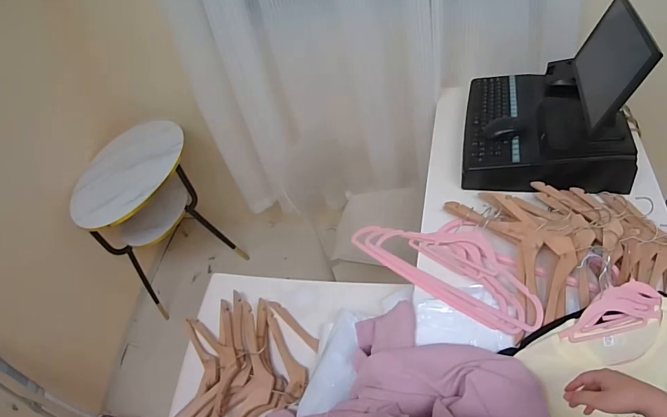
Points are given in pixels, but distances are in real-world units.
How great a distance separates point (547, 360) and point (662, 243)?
361 millimetres

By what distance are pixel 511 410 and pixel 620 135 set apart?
2.121 feet

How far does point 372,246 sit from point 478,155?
316mm

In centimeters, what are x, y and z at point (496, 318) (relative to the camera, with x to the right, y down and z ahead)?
(28.5, 20.4, 70.6)

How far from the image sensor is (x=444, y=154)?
3.410ft

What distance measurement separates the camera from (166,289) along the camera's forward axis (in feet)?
6.069

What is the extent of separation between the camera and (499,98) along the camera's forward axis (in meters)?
1.010

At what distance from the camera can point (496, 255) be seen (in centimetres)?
77.6

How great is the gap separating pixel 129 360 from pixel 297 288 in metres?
1.266

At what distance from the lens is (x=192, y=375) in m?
0.900

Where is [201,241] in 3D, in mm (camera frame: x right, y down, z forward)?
(-655, 166, 1996)

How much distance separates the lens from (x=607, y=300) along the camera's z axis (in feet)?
2.034

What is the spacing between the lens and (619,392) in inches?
14.91

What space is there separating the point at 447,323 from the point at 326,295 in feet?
1.081

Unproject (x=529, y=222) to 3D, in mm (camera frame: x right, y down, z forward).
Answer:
(385, 33, 773)

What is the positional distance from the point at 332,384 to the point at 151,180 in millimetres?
935

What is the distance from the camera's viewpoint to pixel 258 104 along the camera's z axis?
139.0 cm

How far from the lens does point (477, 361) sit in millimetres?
642
